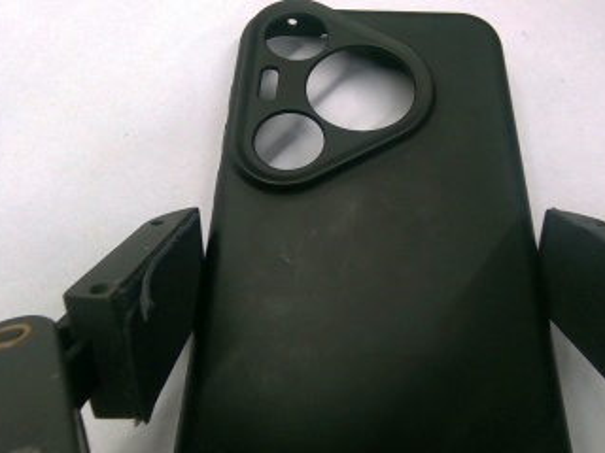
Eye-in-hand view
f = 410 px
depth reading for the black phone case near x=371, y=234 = 87 mm
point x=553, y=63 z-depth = 124 mm
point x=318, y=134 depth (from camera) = 110 mm
